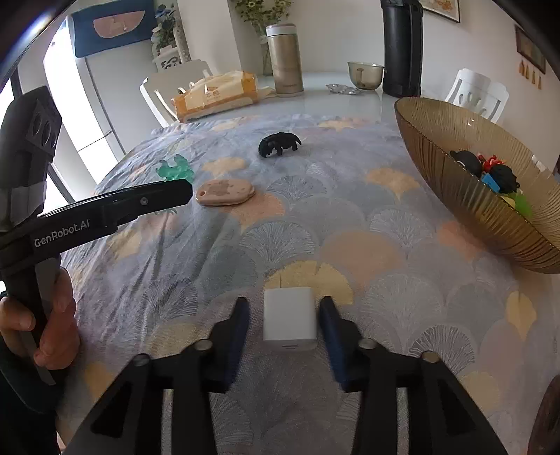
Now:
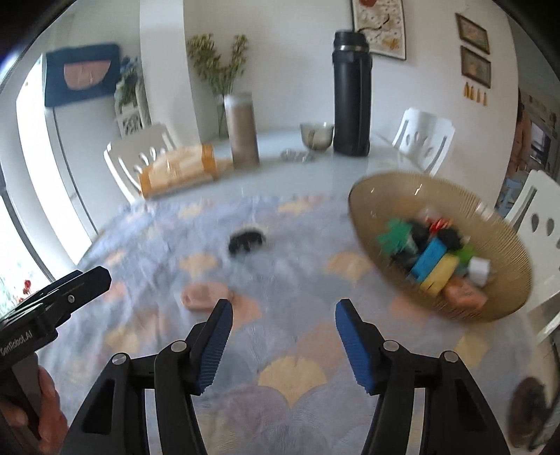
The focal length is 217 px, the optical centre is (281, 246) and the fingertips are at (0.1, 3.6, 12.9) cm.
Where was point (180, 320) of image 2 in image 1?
[190, 215]
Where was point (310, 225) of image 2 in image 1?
[353, 140]
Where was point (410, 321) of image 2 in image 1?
[459, 252]
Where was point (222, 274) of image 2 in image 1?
[247, 173]
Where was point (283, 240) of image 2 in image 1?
[321, 149]
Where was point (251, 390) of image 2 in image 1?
[253, 297]
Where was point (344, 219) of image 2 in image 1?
[390, 140]
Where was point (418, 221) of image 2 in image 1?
[470, 152]
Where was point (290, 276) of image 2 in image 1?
[324, 179]
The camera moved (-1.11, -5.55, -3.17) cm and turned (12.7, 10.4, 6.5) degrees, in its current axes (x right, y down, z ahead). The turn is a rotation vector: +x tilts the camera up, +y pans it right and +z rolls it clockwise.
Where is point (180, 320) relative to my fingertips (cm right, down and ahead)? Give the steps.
Match in image 1: (190, 215)
Lens distortion: too large to triangulate
Estimated depth ~ 20.5 cm
Right of the camera ~ -10.9 cm
Down from the camera ~ 7.9 cm
From the fingertips = (right, down, depth) - fingertips = (-10.9, 7.9, 20.5) - (0.1, 3.6, 12.9) = (-11.0, 4.3, 7.6) cm
Would closing now pinch that exact spot? no
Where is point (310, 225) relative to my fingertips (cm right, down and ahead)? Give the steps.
Match in image 1: (353, 140)
Lens distortion: too large to triangulate
Estimated depth ~ 31.5 cm
Right of the camera = (x - centre x) * depth / focal length = (310 - 281) * 31.5 / 217 = 4.2 cm
Down from the camera = (y - centre y) * depth / focal length = (225 - 246) * 31.5 / 217 = -3.0 cm
From the fingertips = (right, down, depth) - fingertips = (4.2, -3.0, 31.5) - (0.1, 3.6, 12.9) = (4.1, -6.6, 18.6) cm
Would closing now pinch that exact spot? no
